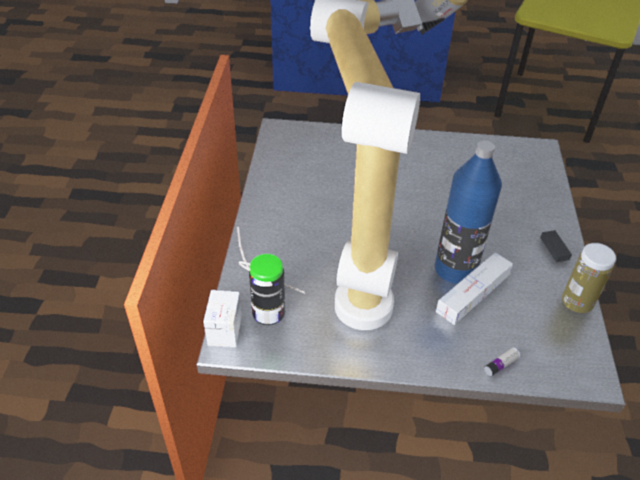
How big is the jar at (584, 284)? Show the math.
Real size ~ 14.4 cm
Opposite edges: (572, 310), (604, 245)
Size in the image = sqrt((604 - 572)**2 + (310 - 245)**2) = 72 px
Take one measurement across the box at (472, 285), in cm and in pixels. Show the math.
Real size ~ 4.9 cm
Opposite edges: (466, 278), (483, 297)
Size in the image = sqrt((483 - 466)**2 + (297 - 278)**2) = 25 px
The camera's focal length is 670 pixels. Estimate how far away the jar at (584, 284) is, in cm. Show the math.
Depth = focal length * real size / size in the image = 670 * 14.4 / 72 = 134.0 cm
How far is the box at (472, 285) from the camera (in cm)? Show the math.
Depth = focal length * real size / size in the image = 670 * 4.9 / 25 = 131.3 cm
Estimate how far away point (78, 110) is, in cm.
285.6
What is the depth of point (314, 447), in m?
1.794
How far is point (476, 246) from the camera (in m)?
1.266
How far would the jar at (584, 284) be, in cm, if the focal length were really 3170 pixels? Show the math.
Depth = focal length * real size / size in the image = 3170 * 14.4 / 72 = 634.0 cm
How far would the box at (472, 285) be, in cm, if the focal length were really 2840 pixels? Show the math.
Depth = focal length * real size / size in the image = 2840 * 4.9 / 25 = 556.6 cm
